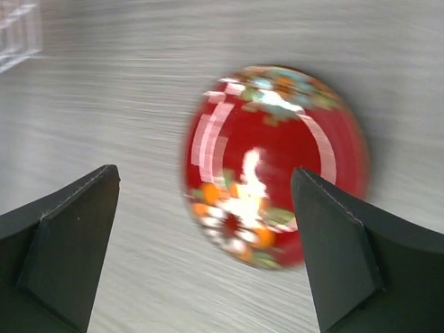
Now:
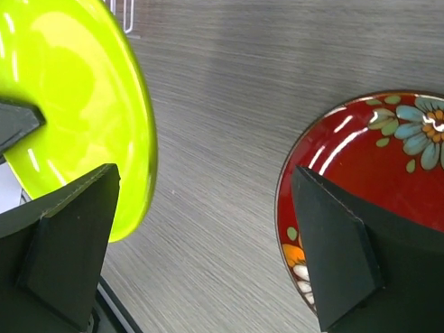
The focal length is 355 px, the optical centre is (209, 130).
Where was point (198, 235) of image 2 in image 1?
[122, 222]
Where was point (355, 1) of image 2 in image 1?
[218, 7]
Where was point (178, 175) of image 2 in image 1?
hidden
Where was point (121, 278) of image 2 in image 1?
hidden
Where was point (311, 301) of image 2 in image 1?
[220, 243]
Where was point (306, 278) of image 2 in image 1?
[211, 225]
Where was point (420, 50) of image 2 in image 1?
[265, 38]
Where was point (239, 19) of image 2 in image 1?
[134, 30]
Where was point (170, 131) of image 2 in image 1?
[85, 136]
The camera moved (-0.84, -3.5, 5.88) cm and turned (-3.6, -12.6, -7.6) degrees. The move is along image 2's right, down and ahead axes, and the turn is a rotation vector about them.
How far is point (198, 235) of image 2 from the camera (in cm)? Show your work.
Match in image 1: (122, 222)
Lens distortion: small
With the camera's turn undone = (122, 222) rotated by (3.6, 12.6, 7.6) degrees = (193, 189)
Parallax in y = 189 - 235 = -46 px
Pixels from centre = 189 - 130 = 59 px
Depth = (focal length * move down - pixels from centre * move ahead) / parallax = (355 * (-3.5) - 59 * 5.88) / (-46) = (-1242.5 - 346.92) / (-46) = -1589.42 / (-46) = 34.6 cm
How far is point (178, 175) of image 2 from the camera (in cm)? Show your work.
Match in image 1: hidden, so can't triangulate
Estimated depth ~ 37.7 cm
